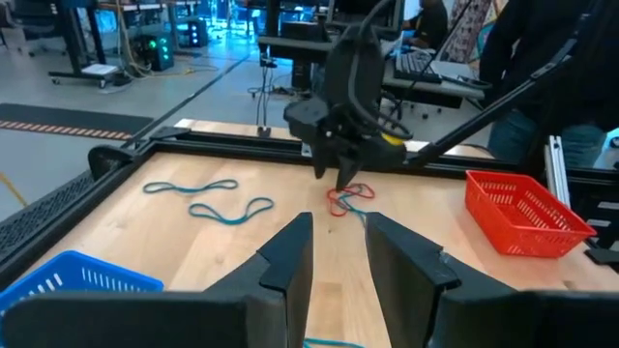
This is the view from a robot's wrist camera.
The blue basket at <73, 272>: lateral and vertical shift needed to align the TCP, in mm? 234mm to the left and 127mm down
How far ahead along the tool axis is the blue basket at <73, 272> from the TCP, in mm? About 145mm
Along the gripper's forward direction, how far do the fingertips have left to the red basket at <540, 232>, in mm? About 248mm
Am I to the right of the red basket at <540, 232>, meaning I should slide left? Nope
Teleop check: in the wrist view, should I jog up or down to line up with the red basket at <540, 232>, and how far, in mm? 143mm down
